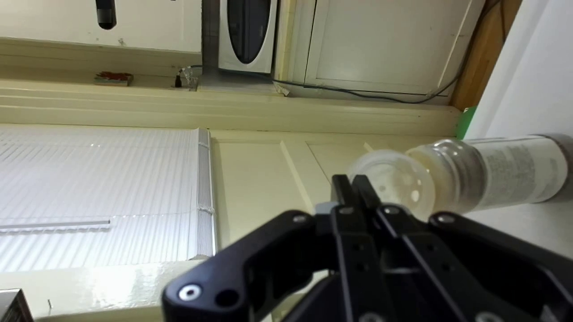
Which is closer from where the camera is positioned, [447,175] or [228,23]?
[447,175]

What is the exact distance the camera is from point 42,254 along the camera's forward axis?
0.661 metres

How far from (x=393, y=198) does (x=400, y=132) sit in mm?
1529

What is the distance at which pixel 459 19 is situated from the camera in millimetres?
1606

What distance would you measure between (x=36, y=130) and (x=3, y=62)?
0.509 m

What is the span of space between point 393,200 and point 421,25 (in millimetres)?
1665

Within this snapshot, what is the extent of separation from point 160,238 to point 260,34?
121.0cm

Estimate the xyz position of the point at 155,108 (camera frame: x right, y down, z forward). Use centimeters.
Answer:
(-54.4, -21.7, 133.4)

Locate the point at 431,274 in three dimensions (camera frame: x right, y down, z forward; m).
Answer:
(0.037, 0.029, 0.085)

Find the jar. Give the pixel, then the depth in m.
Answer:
(514, 171), 0.186 m

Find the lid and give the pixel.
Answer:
(393, 181)

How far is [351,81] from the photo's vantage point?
5.390 ft

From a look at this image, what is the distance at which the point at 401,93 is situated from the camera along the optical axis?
1719mm

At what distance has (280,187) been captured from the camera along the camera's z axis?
42.55 inches

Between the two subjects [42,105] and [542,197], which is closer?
[542,197]

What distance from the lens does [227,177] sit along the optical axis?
1088mm

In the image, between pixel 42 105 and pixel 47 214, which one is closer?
pixel 47 214

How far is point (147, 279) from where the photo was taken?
1.721 feet

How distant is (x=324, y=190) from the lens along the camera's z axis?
1081 millimetres
